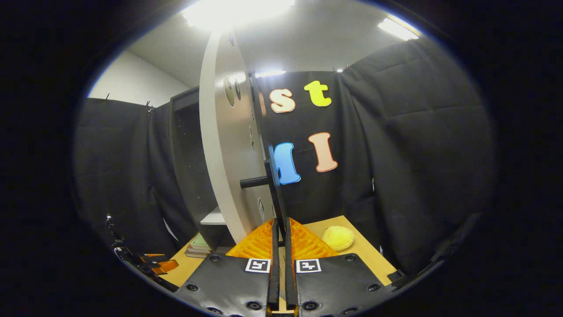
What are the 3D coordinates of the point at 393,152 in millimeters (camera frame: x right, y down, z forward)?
(680, -61, 654)

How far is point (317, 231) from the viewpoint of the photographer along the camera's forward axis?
0.765 meters

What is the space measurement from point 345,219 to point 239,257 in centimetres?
100.0

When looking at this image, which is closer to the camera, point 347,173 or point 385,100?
point 385,100

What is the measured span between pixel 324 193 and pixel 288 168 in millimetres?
337

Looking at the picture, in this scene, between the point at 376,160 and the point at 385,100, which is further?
the point at 376,160

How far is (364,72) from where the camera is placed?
68.9cm

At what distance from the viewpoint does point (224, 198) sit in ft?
0.316

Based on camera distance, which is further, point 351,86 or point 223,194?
point 351,86

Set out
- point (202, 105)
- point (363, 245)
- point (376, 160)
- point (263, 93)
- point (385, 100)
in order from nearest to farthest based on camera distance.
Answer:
point (202, 105) < point (363, 245) < point (385, 100) < point (376, 160) < point (263, 93)

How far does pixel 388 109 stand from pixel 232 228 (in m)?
0.975

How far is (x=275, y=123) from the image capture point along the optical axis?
92.3 centimetres

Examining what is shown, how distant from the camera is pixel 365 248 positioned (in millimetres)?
488

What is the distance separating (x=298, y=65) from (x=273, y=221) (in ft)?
4.570

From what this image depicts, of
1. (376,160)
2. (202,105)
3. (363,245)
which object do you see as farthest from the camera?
(376,160)

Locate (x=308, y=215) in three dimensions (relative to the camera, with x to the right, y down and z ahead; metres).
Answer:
(0.194, 0.449, 0.946)

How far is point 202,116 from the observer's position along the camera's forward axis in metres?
0.089

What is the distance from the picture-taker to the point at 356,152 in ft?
2.952

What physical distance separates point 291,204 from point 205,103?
943 millimetres

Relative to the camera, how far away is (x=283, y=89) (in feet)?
3.066

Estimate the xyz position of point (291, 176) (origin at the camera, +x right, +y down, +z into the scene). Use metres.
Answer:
(0.062, 0.109, 0.927)

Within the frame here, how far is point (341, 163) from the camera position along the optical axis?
951 millimetres

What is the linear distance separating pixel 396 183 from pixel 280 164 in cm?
77.6
